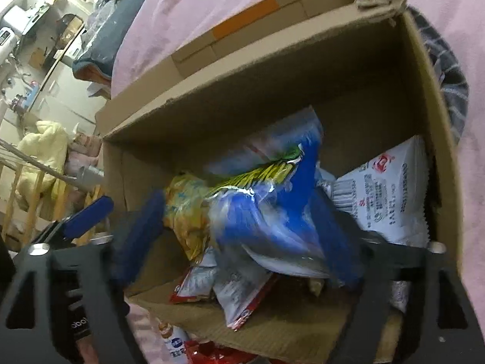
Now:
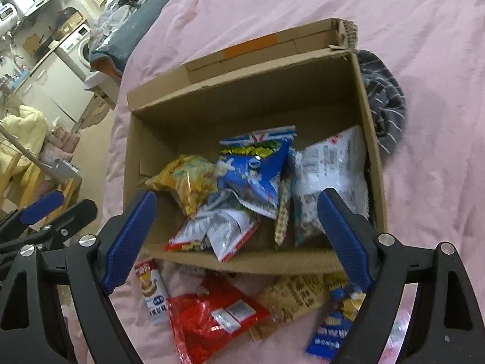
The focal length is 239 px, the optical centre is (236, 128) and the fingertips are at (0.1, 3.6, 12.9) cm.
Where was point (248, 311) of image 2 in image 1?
out of view
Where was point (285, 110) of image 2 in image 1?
[304, 103]
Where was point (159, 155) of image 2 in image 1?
[150, 181]
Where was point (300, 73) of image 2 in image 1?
[320, 51]
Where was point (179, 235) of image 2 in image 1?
[183, 287]
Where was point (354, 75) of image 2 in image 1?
[411, 47]
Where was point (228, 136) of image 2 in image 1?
[231, 143]
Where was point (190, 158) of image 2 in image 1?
[182, 182]
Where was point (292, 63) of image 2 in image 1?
[307, 38]
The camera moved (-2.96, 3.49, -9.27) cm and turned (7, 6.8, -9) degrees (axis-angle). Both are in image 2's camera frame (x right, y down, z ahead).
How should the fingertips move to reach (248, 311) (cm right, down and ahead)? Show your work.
Same point in image 1: out of view, so can't triangulate
Estimated depth ≈ 18.6 cm
Right of the camera ≈ 1.2 cm
Down from the camera ≈ 18.2 cm
Offset = (right, down, depth) - fingertips = (1.2, 18.2, 18.6) - (0.1, 3.6, 12.9) = (1.1, 14.6, 5.7) cm
Would closing now pinch that exact spot? no
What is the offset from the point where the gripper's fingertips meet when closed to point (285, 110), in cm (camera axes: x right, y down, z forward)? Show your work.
Same point in image 1: (304, 103)
Lens distortion: small
Corrected for the turn = (304, 103) rotated by (-7, -6.8, 9) degrees = (275, 141)
Disparity in y = 141 - 110 = 31 px
Pixels from centre = 141 - 128 = 13 px
Depth = (focal length * move down - pixels from centre * move ahead) / disparity = (239 * 3.49 - 13 * (-9.27)) / 31 = (834.11 - (-120.51)) / 31 = 954.62 / 31 = 30.8 cm
Right of the camera = (x - centre x) * depth / focal length = (285 - 236) * 30.8 / 239 = 6.3 cm
Down from the camera = (y - centre y) * depth / focal length = (110 - 128) * 30.8 / 239 = -2.3 cm
Offset = (right, down, depth) - fingertips = (6.3, -2.3, 30.8) - (0.1, 3.6, 12.9) = (6.2, -5.9, 17.9) cm
Would closing now pinch that exact spot? no
